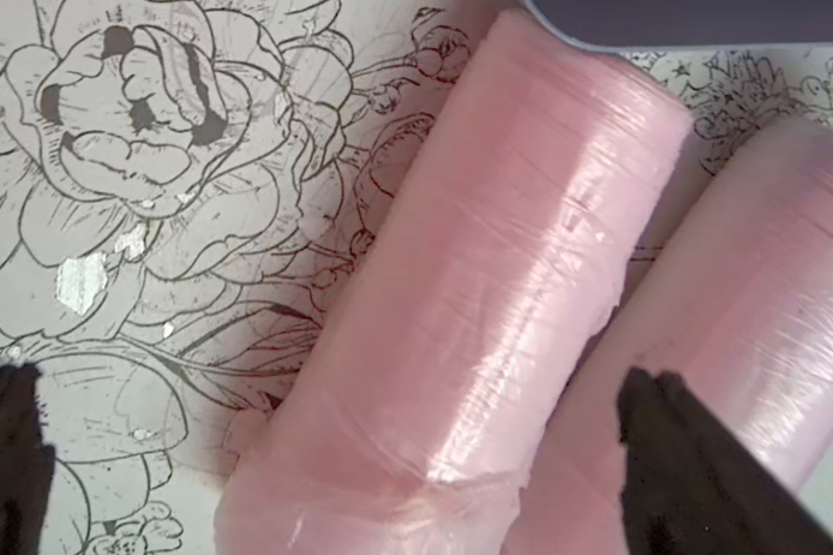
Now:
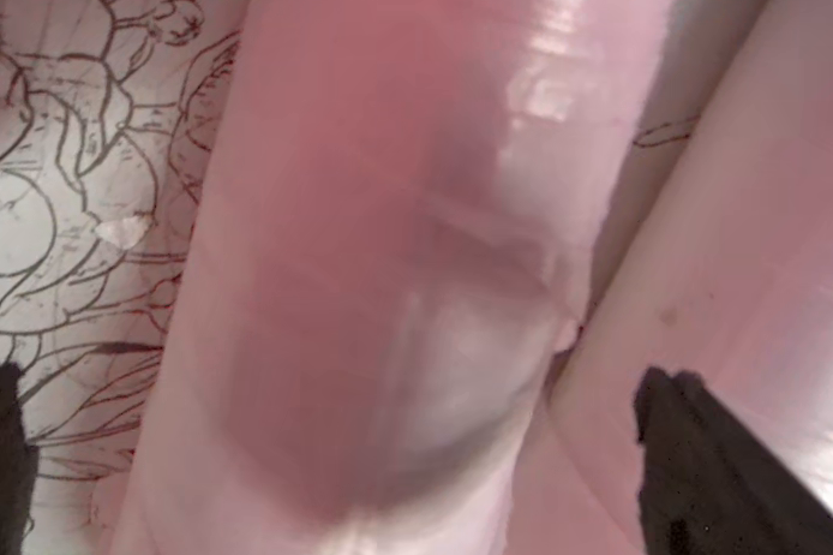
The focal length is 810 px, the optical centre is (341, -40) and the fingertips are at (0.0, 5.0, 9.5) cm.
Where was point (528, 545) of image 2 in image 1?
[529, 512]
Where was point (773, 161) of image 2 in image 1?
[714, 263]
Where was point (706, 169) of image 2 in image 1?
[669, 270]
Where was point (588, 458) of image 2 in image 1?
[579, 448]
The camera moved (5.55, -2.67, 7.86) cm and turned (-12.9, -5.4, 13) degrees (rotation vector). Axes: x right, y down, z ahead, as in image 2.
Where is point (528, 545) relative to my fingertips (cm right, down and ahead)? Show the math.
Same point in image 1: (529, 512)
Lens distortion: small
With the camera's turn undone = (529, 512) rotated by (12.9, 5.4, -13) degrees = (677, 233)
Disparity in y = 233 - 545 = -312 px
Pixels from centre = 233 - (-40) = 273 px
Depth = (focal length × move down - pixels from centre × move ahead) / disparity = (810 × (-2.67) - 273 × 7.86) / (-312) = (-2162.7 - 2145.78) / (-312) = -4308.48 / (-312) = 13.8 cm
Right of the camera ≈ 3.2 cm
Down from the camera ≈ 9.4 cm
From the fingertips = (right, down, depth) - fingertips = (3.2, 9.4, 13.8) - (0.0, 5.0, 9.5) = (3.2, 4.4, 4.3) cm
Between the fingers? no
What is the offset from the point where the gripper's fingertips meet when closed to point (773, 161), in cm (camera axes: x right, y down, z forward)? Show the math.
Same point in image 1: (714, 263)
Lens distortion: small, but non-square pixels can throw off triangulation
Estimated depth ≈ 12.0 cm
Right of the camera ≈ 6.4 cm
Down from the camera ≈ 2.8 cm
From the fingertips = (right, down, depth) - fingertips = (6.4, 2.8, 12.0) - (0.0, 5.0, 9.5) = (6.4, -2.2, 2.5) cm
Between the fingers? no
